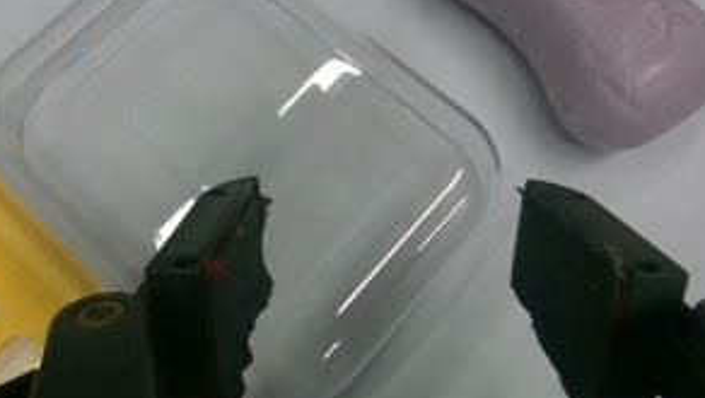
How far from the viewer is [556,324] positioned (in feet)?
0.28

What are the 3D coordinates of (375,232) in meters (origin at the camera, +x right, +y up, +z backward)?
(0.007, -0.010, -0.154)

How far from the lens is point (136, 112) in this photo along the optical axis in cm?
16.4

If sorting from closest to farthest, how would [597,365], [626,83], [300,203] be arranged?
[597,365] < [626,83] < [300,203]

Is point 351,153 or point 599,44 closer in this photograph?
point 599,44

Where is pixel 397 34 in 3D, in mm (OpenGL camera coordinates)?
(15, 54, -172)

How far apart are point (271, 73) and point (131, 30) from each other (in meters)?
0.05

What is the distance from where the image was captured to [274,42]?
171mm

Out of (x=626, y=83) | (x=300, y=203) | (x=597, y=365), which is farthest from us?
(x=300, y=203)

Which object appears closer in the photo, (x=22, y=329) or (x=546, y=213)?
(x=546, y=213)

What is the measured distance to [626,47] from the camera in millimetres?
136

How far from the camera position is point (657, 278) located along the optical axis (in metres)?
0.07

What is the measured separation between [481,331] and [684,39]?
9.4 cm

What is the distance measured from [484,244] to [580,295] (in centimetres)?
7.5

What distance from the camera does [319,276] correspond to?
15.1 centimetres

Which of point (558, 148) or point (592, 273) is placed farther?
point (558, 148)

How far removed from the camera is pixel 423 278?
15.1cm

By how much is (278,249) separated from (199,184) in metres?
0.03

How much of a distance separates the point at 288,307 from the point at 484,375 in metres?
0.06

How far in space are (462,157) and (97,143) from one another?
0.11 meters

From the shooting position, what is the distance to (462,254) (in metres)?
0.15

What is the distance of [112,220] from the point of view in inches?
6.07

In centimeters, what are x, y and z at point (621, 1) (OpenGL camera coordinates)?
(7.1, 5.2, -13.9)
